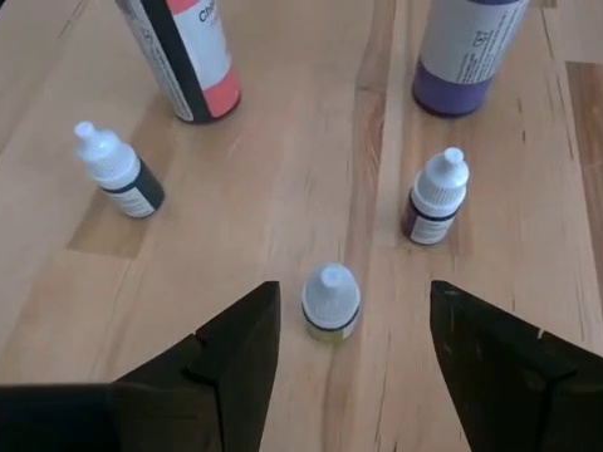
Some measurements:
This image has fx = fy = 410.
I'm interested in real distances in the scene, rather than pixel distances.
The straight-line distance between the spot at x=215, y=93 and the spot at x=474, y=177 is 11.9 cm.
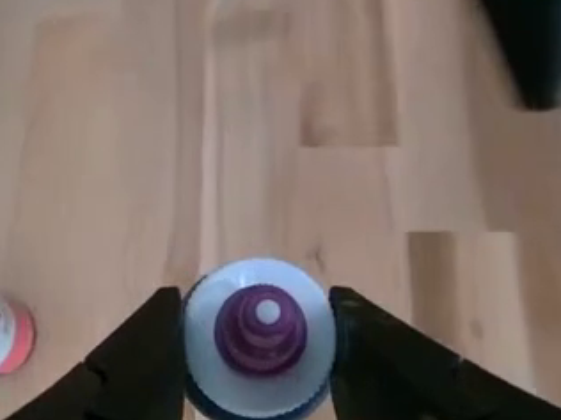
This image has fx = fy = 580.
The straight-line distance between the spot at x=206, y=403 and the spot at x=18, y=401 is 17.2 cm.
